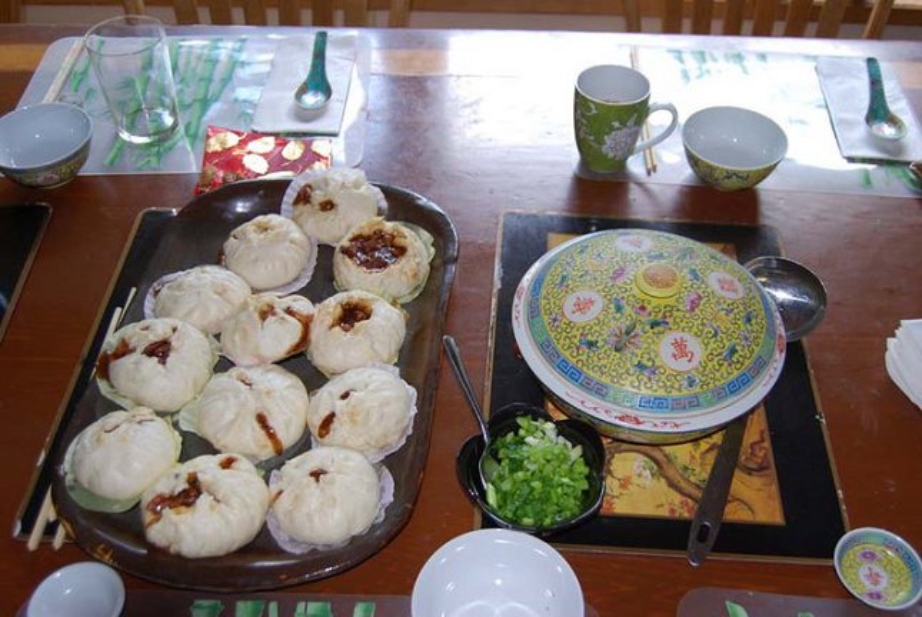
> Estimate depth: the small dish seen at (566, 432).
Roughly 999 mm.
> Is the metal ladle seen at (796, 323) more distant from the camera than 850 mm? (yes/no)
Yes
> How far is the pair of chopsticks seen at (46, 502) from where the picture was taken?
Close to 971 mm.
